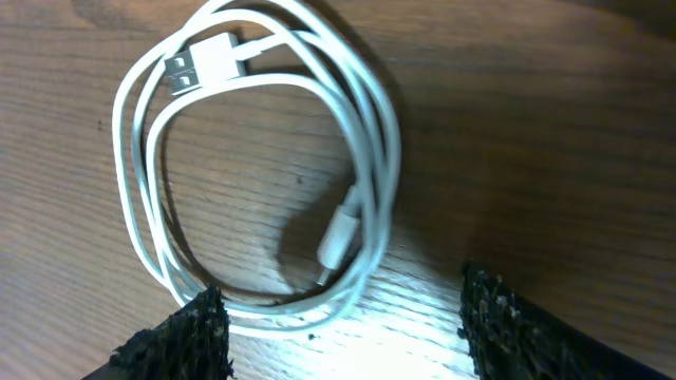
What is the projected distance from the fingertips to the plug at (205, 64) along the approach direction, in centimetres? 4.5
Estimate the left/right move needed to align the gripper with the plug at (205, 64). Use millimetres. left 42
